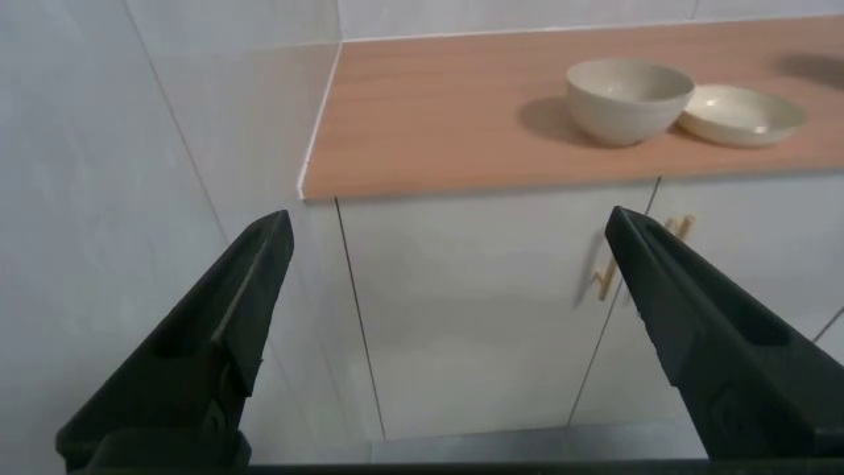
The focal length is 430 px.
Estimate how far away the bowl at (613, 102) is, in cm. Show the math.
Real size ~ 12.2 cm
Edges: (569, 102), (686, 102)
Size in pixels = 686 - 569 = 117 px
Depth = focal length * real size / size in pixels = 430 * 12.2 / 117 = 44.8 cm
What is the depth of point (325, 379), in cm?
53.2
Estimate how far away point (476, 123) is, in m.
0.557
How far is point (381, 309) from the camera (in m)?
0.601
